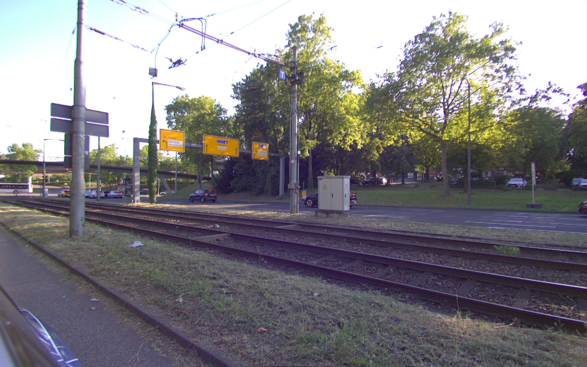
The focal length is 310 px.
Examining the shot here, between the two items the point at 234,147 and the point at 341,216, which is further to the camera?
the point at 234,147

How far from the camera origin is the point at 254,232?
10811 mm

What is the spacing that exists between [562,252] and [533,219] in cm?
984

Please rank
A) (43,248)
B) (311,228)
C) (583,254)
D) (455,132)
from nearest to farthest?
(583,254), (43,248), (311,228), (455,132)

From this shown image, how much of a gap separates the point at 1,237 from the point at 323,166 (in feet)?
123

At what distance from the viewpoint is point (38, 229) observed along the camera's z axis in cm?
968

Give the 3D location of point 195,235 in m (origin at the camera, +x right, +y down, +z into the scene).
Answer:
(-3.07, 1.69, 9.99)

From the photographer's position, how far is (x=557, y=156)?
203 ft

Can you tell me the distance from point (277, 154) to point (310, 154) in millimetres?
7675

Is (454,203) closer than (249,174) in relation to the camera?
Yes

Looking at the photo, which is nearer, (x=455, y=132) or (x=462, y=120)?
(x=462, y=120)

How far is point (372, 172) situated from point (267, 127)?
1680 centimetres

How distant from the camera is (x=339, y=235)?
10181 mm

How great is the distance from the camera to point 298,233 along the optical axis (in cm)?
1011

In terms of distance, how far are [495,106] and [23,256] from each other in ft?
98.9

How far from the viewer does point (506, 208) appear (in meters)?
22.3

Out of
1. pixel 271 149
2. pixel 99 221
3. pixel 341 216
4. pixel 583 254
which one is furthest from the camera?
pixel 271 149

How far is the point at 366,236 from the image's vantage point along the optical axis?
32.2 feet

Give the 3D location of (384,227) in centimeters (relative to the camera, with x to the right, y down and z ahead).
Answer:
(337, 154, 1077)

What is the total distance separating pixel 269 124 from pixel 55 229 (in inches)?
1340

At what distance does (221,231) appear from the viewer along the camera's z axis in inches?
439

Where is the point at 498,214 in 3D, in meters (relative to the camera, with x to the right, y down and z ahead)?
(13.04, 1.91, 18.98)

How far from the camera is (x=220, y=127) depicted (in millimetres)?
48564
